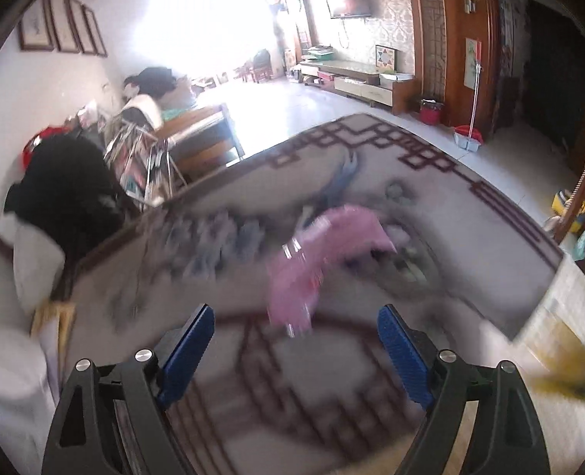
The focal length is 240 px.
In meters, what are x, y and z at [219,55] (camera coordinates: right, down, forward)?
(-1.470, -3.632, 3.553)

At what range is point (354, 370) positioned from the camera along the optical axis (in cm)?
15.7

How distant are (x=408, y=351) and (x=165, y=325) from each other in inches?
9.04

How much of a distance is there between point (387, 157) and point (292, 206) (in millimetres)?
164

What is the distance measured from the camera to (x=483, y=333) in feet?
0.467

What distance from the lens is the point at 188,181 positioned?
1627mm

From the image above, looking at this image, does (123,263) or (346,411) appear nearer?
(346,411)

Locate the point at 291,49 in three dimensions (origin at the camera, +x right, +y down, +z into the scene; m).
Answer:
(-0.036, -3.336, 3.240)

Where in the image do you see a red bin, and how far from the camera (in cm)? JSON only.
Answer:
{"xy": [430, 111], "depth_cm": 167.2}

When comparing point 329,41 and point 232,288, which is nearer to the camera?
point 232,288

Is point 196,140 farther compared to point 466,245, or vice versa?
point 196,140

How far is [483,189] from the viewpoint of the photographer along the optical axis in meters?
0.243

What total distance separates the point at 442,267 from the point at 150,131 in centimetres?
174.6

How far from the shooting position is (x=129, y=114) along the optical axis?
1.141 meters

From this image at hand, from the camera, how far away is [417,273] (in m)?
0.196

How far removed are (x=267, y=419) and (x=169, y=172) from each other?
1351 mm

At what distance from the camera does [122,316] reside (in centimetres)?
22.8

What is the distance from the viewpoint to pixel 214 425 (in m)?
0.142
